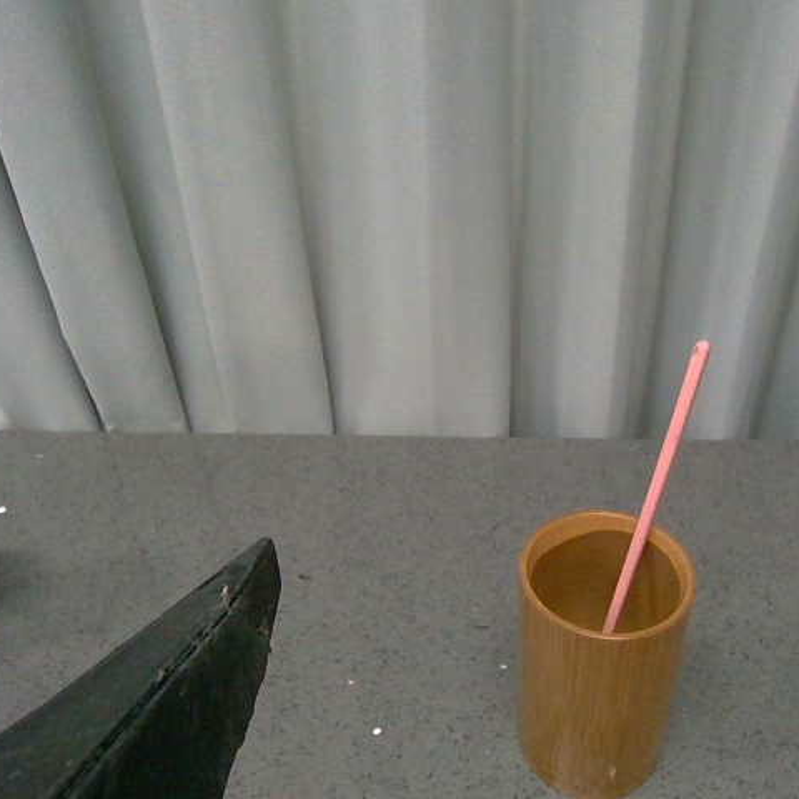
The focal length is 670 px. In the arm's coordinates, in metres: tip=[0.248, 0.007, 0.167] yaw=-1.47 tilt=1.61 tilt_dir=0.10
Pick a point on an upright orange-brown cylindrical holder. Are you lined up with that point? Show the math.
Upright orange-brown cylindrical holder: pixel (603, 701)
Going straight down, the gripper lands: below the picture
Offset right in the picture ≈ 0.041 m
Offset up in the picture ≈ 0.123 m
Picture right, in the arm's axes = (cos(yaw), sin(yaw)) = (cos(-1.47), sin(-1.47)) = (0.101, -0.995)
Picture up, in the arm's axes = (-sin(yaw), cos(yaw)) = (0.995, 0.101)
Move = offset right * picture right + offset up * picture up = 0.041 * (0.101, -0.995) + 0.123 * (0.995, 0.101) = (0.127, -0.028) m
New position = tip + move = (0.248, 0.007) + (0.127, -0.028) = (0.375, -0.021) m
Distance to move = sqrt(0.127^2 + (-0.028)^2) = 0.130 m
Lined up (within 0.02 m)? 0.130 >= 0.02, so no
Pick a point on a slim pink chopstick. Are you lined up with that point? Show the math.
Slim pink chopstick: pixel (653, 486)
Going straight down, the gripper lands: below the picture
Offset right in the picture ≈ 0.067 m
Offset up in the picture ≈ 0.174 m
Picture right, in the arm's axes = (cos(yaw), sin(yaw)) = (cos(-1.47), sin(-1.47)) = (0.101, -0.995)
Picture up, in the arm's axes = (-sin(yaw), cos(yaw)) = (0.995, 0.101)
Move = offset right * picture right + offset up * picture up = 0.067 * (0.101, -0.995) + 0.174 * (0.995, 0.101) = (0.180, -0.049) m
New position = tip + move = (0.248, 0.007) + (0.180, -0.049) = (0.428, -0.042) m
Distance to move = sqrt(0.180^2 + (-0.049)^2) = 0.187 m
Lined up (within 0.02 m)? 0.187 >= 0.02, so no
